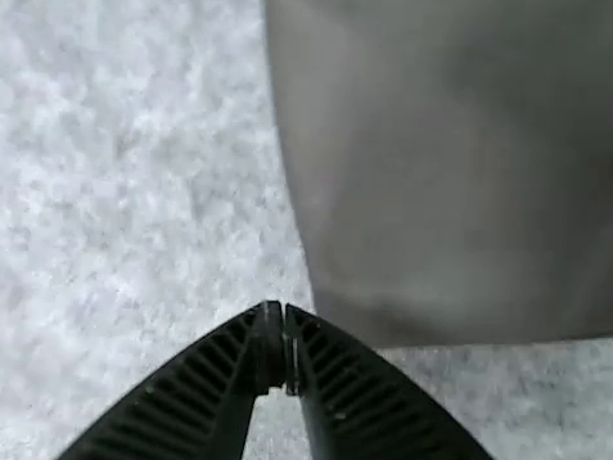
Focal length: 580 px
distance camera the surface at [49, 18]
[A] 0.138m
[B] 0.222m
[A] 0.138m

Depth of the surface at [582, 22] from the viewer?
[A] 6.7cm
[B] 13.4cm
[B] 13.4cm

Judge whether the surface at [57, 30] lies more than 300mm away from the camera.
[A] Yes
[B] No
[B] No

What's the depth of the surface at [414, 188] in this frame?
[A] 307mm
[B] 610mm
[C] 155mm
[C] 155mm

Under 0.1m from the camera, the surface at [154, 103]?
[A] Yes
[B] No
[B] No

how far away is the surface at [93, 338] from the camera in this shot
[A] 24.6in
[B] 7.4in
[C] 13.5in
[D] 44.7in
[B] 7.4in

